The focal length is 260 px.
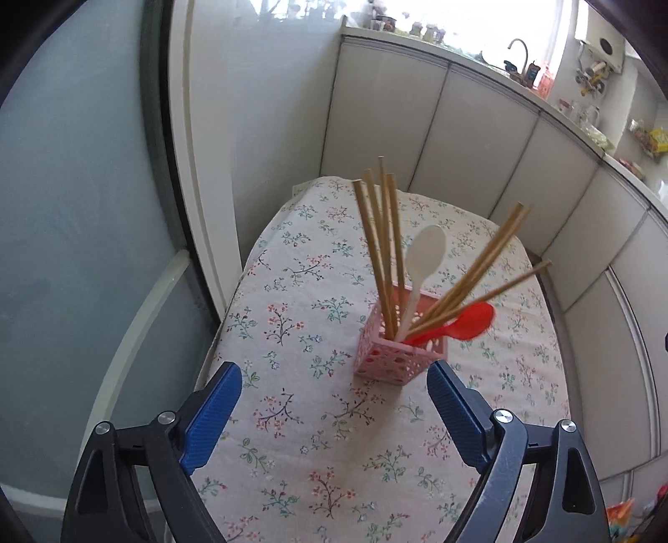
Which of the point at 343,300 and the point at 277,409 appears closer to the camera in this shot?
the point at 277,409

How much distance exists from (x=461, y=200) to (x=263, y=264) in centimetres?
98.4

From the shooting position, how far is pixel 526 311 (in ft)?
1.414

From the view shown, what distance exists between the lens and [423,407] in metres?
0.291

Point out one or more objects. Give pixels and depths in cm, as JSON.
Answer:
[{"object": "flowery cloth", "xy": [292, 439], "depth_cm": 24.7}, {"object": "red plastic spoon", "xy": [468, 322], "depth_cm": 17.9}, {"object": "cream plastic spoon", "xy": [424, 259], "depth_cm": 21.6}]

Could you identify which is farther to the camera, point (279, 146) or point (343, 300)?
point (279, 146)

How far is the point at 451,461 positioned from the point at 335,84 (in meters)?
1.147

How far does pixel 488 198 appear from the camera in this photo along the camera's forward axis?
939 mm

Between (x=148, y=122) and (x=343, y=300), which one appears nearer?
(x=148, y=122)

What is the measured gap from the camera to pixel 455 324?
0.195 metres

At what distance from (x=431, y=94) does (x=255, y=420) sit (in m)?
1.079

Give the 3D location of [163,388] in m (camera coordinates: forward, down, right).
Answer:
(0.209, 0.098, -0.176)

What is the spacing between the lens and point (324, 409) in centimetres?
27.4

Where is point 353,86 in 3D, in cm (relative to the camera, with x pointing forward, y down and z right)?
(74.8, -79.0, 6.9)

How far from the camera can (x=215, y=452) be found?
21.8cm

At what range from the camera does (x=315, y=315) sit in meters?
0.348

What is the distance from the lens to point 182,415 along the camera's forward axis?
0.222 ft

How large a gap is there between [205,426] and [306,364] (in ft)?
0.779
